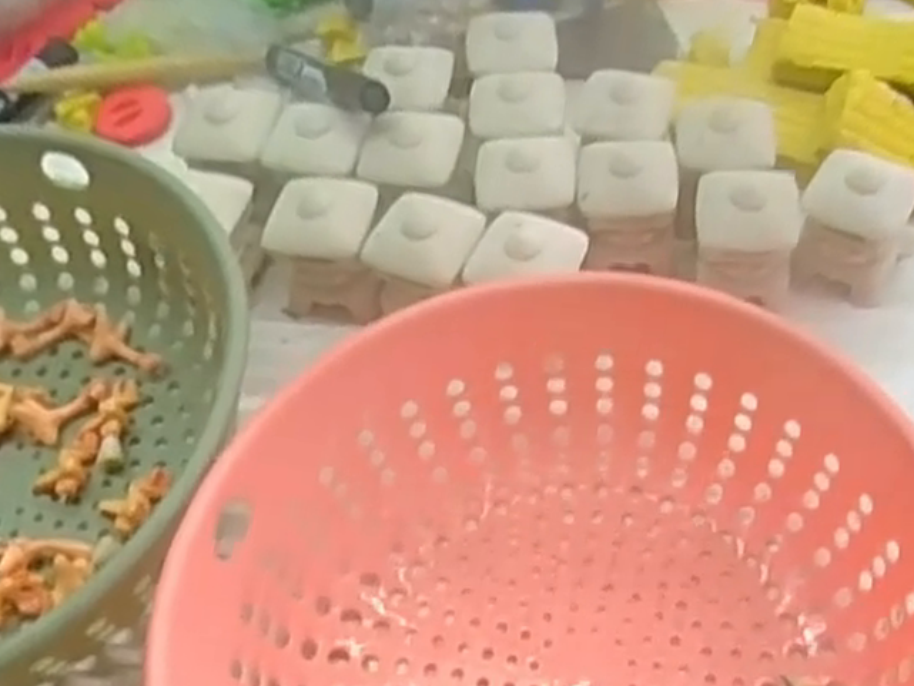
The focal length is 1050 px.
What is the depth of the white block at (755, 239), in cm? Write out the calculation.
Edge pixels: (752, 170), (752, 303)
Actual span ≈ 5.4 cm
Apparent span = 303 - 170 = 133 px
Distance from the camera = focal length × actual span / apparent span = 1050 × 5.4 / 133 = 42.6 cm
